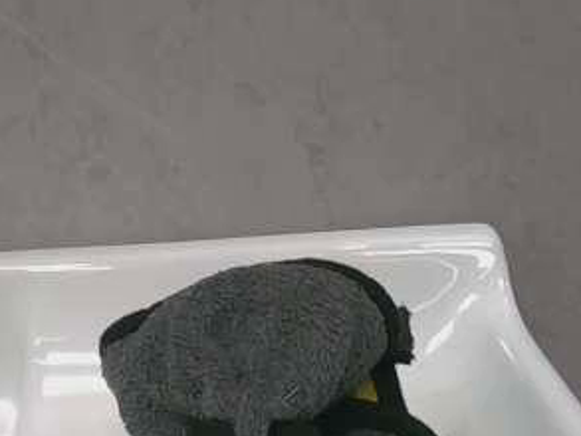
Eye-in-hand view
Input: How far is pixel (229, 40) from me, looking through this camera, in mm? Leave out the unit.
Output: 353
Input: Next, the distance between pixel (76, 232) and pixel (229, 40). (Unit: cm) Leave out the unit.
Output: 11.8
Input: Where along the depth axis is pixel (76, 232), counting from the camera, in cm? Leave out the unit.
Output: 37.4
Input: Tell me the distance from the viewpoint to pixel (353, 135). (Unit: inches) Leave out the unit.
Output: 14.5
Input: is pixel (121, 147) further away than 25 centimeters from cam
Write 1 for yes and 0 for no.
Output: 1
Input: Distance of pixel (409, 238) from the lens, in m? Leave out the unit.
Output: 0.368
